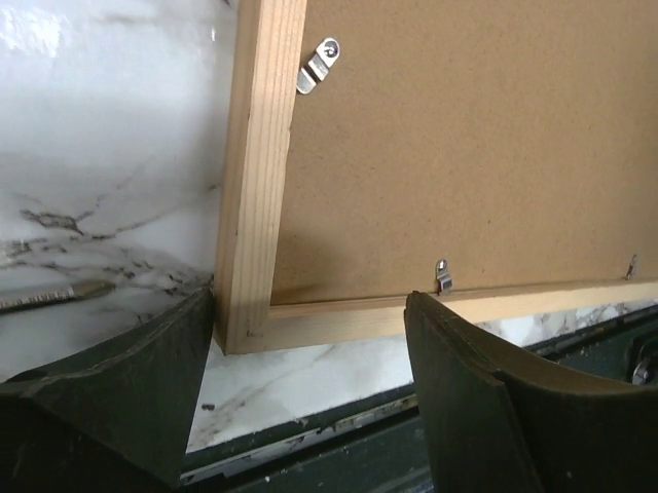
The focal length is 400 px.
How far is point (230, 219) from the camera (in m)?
0.137
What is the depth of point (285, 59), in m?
0.125
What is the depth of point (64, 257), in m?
0.124
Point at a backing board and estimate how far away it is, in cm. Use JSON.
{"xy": [478, 136], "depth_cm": 19.6}
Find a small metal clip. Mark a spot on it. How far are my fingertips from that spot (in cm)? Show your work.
Where the fingertips would meet: pixel (314, 302), depth: about 14.9 cm
Small metal clip: pixel (314, 72), depth: about 14.3 cm
Ahead = object depth - fingertip depth = 14.3 - 14.9 = -0.6 cm
Right of the fingertips: about 0.0 cm
Down from the fingertips: about -8.2 cm
Distance = sqrt(ahead^2 + right^2 + down^2) = sqrt((-0.6)^2 + 0.0^2 + (-8.2)^2) = 8.2 cm
